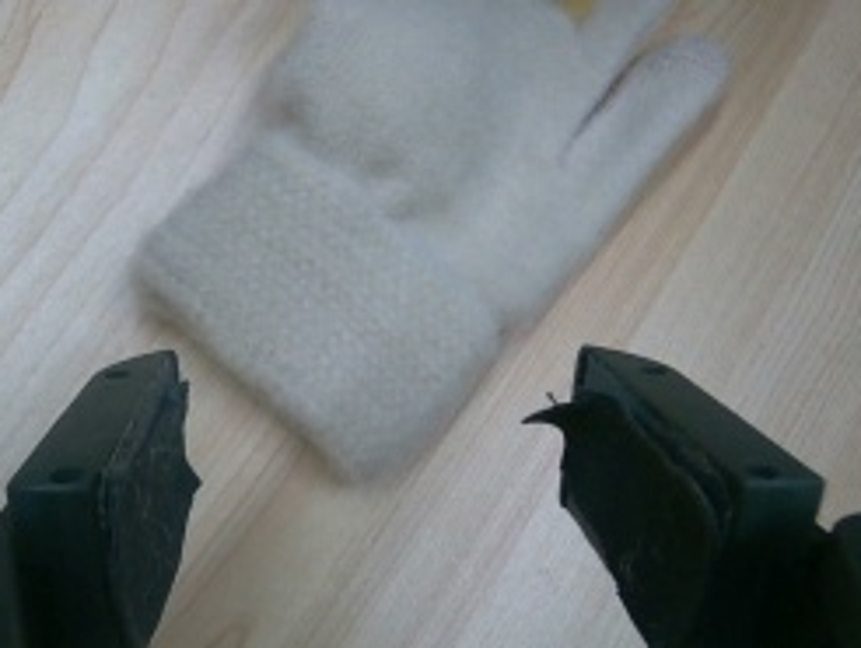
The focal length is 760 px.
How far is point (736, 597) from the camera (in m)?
0.077
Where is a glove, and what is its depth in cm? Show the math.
Position in the image: (432, 183)
Edges: (288, 52), (558, 286)
Span in the image = sqrt((558 - 288)**2 + (286 - 52)**2) = 357 px
Real span ~ 8.6 cm
Depth = focal length * real span / span in the image = 760 * 8.6 / 357 = 18.3 cm
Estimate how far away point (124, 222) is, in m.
0.183
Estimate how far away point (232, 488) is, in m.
0.170
